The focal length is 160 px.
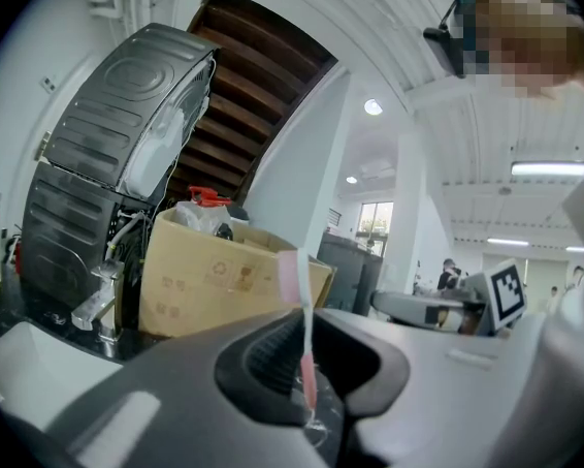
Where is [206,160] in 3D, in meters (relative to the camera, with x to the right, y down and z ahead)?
(-1.114, -0.943, 1.790)

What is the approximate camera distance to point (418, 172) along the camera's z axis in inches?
43.72

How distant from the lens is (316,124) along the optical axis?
1.113m

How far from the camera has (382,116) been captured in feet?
4.094

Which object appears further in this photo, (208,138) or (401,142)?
(208,138)

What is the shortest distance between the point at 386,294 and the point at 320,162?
0.881 metres

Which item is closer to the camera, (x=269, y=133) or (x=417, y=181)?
(x=417, y=181)

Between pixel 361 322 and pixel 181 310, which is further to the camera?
pixel 181 310

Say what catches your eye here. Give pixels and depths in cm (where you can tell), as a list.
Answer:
- cardboard box (219, 277): 34.5 cm
- faucet (99, 303)
- pink toothbrush (305, 348): 9.9 cm

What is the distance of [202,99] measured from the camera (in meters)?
0.755

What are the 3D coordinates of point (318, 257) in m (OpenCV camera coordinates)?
(0.178, 0.162, 1.037)

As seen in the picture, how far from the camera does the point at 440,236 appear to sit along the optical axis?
8.925 ft

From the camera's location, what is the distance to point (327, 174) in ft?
2.658

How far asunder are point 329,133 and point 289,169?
1.526 feet

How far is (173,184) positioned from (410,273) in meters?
2.910

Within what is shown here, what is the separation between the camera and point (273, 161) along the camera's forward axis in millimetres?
1761

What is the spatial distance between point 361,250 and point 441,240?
335.2 centimetres

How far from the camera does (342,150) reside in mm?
858
